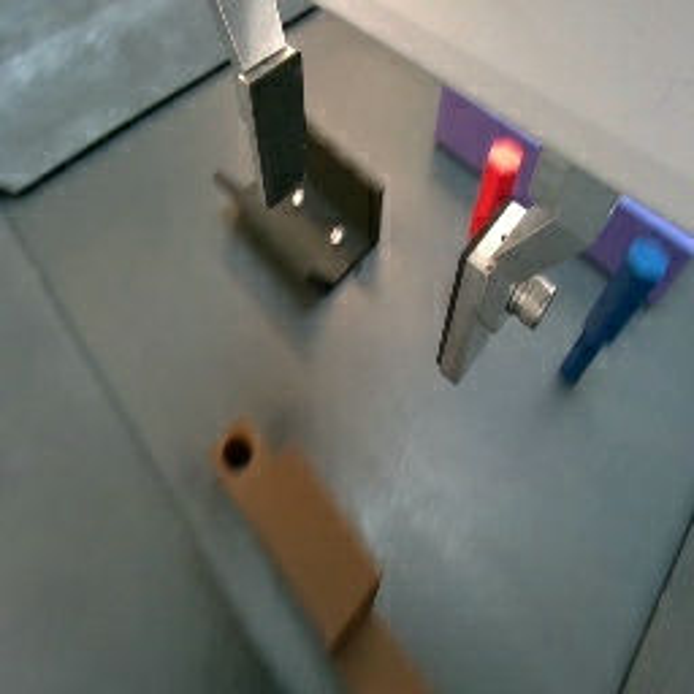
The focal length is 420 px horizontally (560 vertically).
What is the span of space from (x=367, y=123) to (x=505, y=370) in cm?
24.8

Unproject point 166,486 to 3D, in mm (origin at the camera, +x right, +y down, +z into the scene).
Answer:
(-118, 72, 288)

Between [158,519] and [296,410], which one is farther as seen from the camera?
[296,410]

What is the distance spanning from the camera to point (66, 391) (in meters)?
0.284

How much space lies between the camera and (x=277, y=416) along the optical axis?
31.0 cm

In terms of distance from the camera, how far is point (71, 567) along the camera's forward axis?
212mm

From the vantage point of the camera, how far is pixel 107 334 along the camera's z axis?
1.109 ft

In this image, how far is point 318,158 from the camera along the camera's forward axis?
0.377 meters

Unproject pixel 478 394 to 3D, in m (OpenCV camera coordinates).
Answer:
(0.105, 0.027, 0.318)

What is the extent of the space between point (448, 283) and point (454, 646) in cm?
20.9

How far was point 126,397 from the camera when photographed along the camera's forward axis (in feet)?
1.035

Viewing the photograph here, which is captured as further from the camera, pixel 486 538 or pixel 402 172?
pixel 402 172

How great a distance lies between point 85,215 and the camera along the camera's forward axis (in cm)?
39.2

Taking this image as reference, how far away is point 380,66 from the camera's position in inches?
19.43

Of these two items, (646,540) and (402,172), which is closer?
(646,540)

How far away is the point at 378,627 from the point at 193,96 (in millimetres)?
442

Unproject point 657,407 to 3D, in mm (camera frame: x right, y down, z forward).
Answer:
(239, 35, 314)

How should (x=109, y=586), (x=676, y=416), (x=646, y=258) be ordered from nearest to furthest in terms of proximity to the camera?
(x=109, y=586) < (x=646, y=258) < (x=676, y=416)

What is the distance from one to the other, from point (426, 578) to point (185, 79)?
17.67 inches

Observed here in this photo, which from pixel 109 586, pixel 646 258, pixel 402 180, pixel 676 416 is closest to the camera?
pixel 109 586

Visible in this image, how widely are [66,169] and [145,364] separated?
0.686 ft

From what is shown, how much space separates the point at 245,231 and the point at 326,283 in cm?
9.3

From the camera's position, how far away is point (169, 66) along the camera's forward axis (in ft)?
1.500
